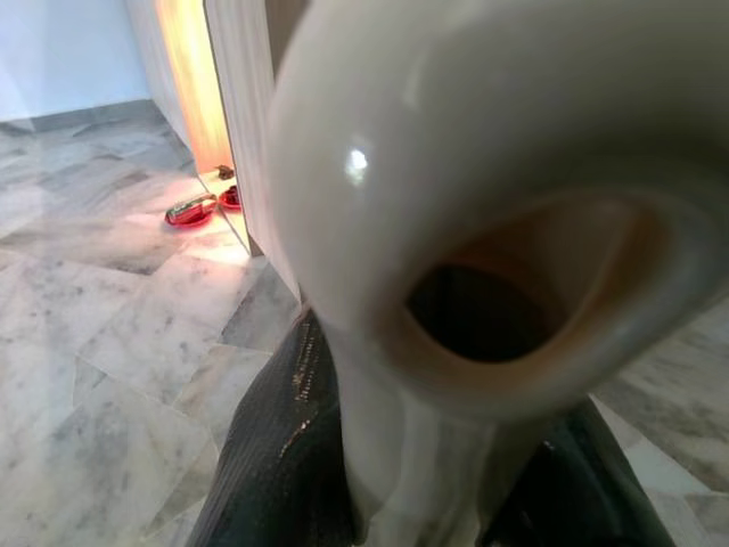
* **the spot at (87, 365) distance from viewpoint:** 1043 millimeters.
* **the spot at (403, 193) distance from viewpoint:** 60 millimeters.
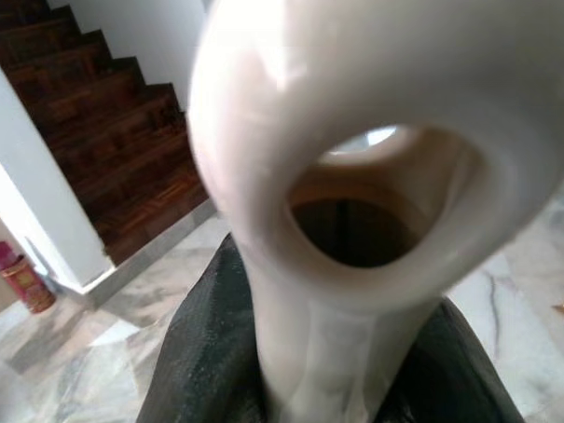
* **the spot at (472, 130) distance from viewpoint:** 52 millimeters.
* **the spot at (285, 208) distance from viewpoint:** 56 millimeters.
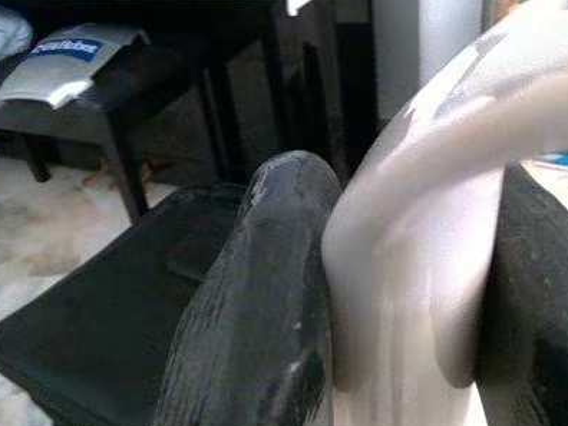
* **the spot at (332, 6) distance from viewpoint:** 841 millimeters.
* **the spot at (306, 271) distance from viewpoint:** 66 millimeters.
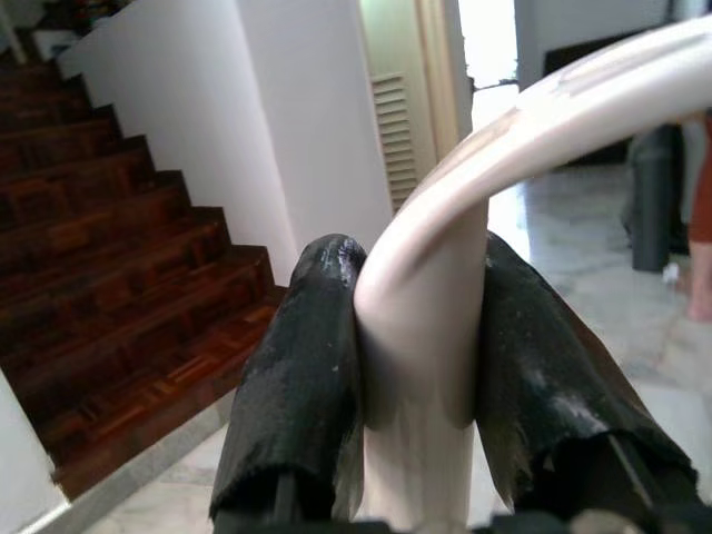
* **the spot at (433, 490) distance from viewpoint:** 85 millimeters.
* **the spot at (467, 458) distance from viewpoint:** 87 millimeters.
